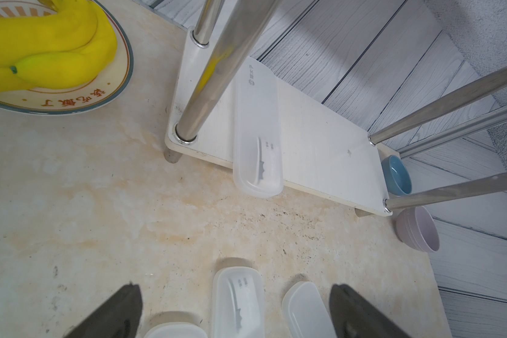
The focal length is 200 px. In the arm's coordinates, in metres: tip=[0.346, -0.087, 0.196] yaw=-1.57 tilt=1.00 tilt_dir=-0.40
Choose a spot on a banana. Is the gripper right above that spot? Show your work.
Banana: pixel (55, 70)
Going straight down, the gripper lands at: (150, 279)
Offset right in the image ≈ -0.130 m
Offset up in the image ≈ 0.180 m
Image right, in the arm's axes = (cos(yaw), sin(yaw)) = (cos(-1.57), sin(-1.57)) = (0.001, -1.000)
Image up, in the arm's axes = (-sin(yaw), cos(yaw)) = (1.000, 0.001)
Move = offset right × image right + offset up × image up = -0.130 × (0.001, -1.000) + 0.180 × (1.000, 0.001) = (0.180, 0.130) m
Target = tip + move = (0.346, -0.087) + (0.180, 0.130) = (0.526, 0.043) m
Length of the move = √(0.180² + 0.130²) = 0.222 m
Lined up (within 0.02 m)? 0.222 ≥ 0.02, so no
